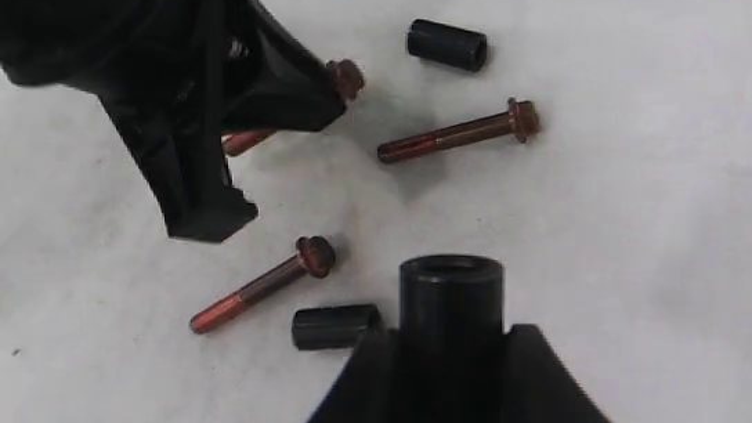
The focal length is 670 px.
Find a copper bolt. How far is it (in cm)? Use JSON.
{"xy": [314, 257], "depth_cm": 28.7}
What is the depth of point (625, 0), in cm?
29.9
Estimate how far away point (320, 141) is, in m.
0.316
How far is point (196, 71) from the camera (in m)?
0.216
